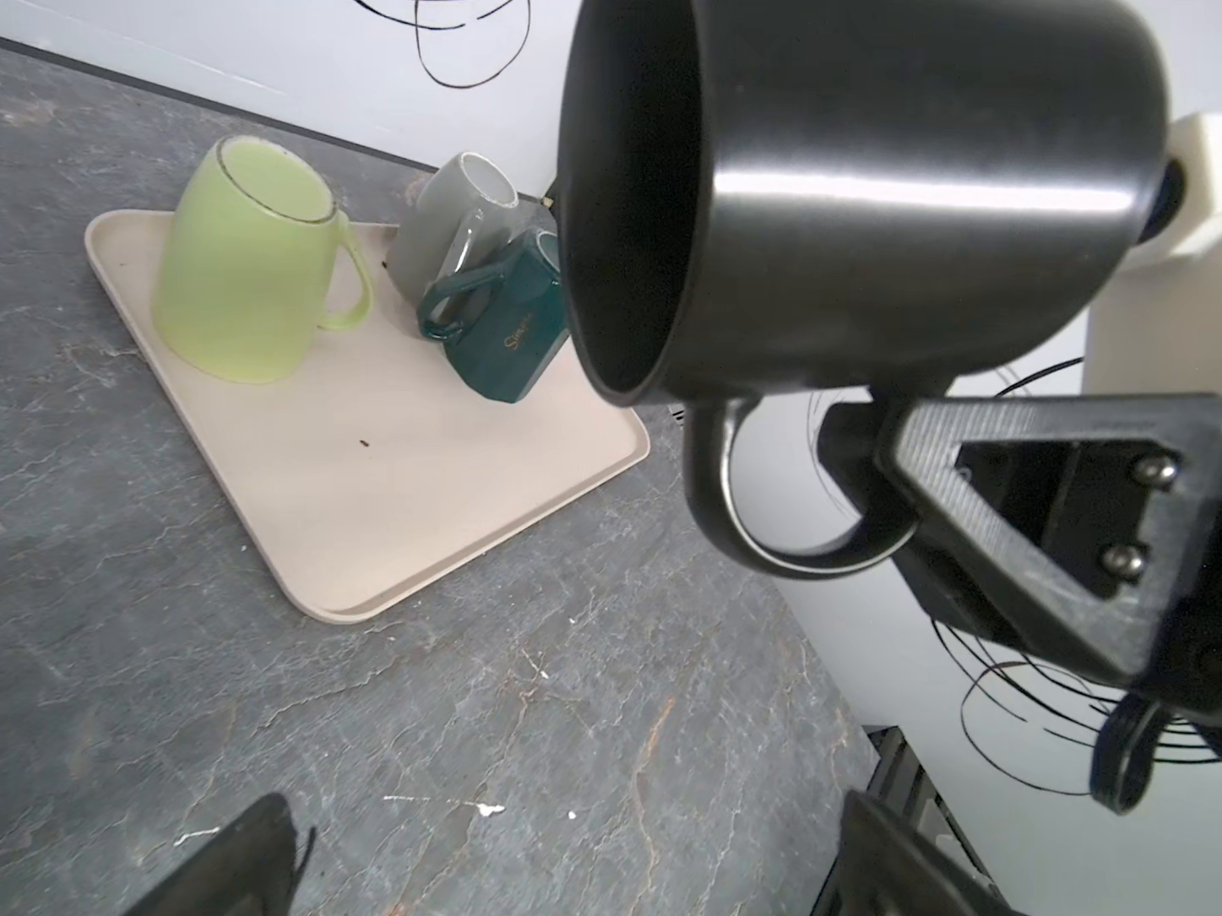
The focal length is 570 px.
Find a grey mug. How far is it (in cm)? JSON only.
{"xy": [449, 218], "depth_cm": 41.7}
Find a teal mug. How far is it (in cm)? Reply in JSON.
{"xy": [512, 331], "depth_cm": 42.4}
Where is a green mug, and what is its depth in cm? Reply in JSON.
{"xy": [244, 268], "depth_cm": 28.5}
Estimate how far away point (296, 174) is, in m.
0.297
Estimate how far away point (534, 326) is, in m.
0.422
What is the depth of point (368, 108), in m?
0.546
